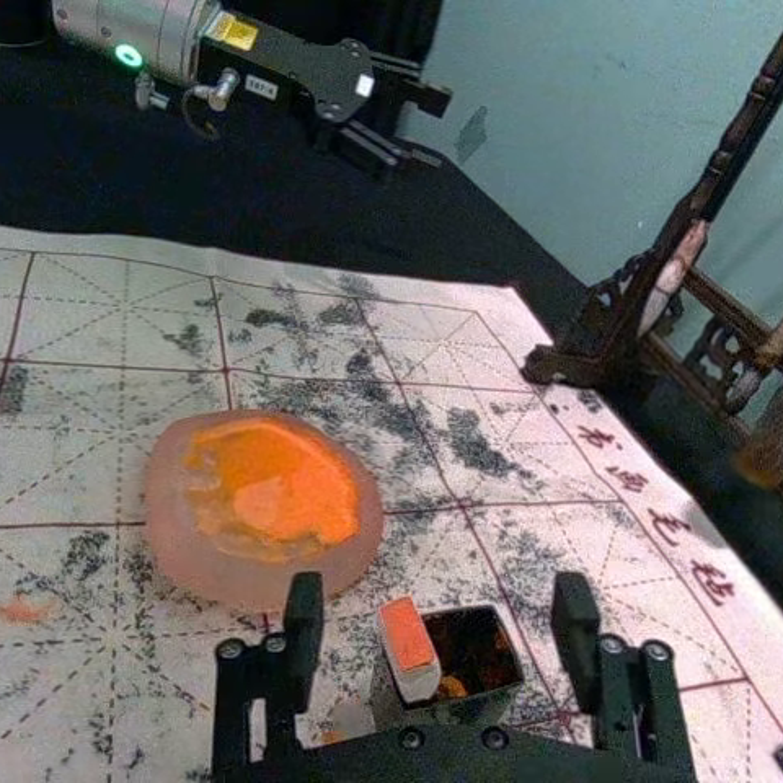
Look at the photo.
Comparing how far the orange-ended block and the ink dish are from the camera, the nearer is the orange-ended block.
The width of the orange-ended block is 0.01 m.
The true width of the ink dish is 0.09 m.
